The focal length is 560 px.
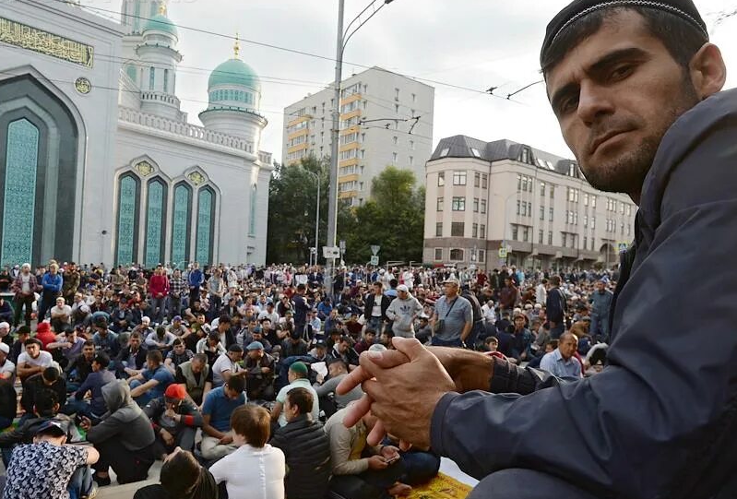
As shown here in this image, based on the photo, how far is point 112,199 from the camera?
2857cm

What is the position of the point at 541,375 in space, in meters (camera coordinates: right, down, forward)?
(0.52, 0.38, 1.71)

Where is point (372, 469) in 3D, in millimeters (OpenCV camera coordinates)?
(26, 2260, 5637)

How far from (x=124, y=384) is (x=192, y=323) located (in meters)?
5.96

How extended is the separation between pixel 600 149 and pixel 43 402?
6293mm

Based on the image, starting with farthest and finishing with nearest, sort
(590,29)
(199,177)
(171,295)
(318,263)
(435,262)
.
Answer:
(435,262)
(318,263)
(199,177)
(171,295)
(590,29)

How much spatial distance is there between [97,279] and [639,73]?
22.7 meters

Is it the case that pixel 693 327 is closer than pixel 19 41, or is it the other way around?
pixel 693 327

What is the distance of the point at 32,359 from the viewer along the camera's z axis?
8845 millimetres

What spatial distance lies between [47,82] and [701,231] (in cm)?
3078

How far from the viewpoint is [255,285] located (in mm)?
22601

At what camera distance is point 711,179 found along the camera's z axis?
0.91 m

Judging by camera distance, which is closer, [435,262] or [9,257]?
[9,257]

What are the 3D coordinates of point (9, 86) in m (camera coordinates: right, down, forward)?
(-16.73, -7.59, 24.98)

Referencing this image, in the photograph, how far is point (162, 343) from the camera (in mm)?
10900

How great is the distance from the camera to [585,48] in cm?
146

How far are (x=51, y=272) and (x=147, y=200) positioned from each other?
16451 millimetres

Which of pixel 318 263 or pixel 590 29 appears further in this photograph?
pixel 318 263

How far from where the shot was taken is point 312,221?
1974 inches

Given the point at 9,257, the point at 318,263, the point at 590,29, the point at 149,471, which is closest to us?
the point at 590,29

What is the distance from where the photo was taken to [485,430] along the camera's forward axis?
948 millimetres

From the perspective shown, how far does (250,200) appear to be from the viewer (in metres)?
37.2

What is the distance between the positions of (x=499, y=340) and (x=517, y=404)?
1098 cm
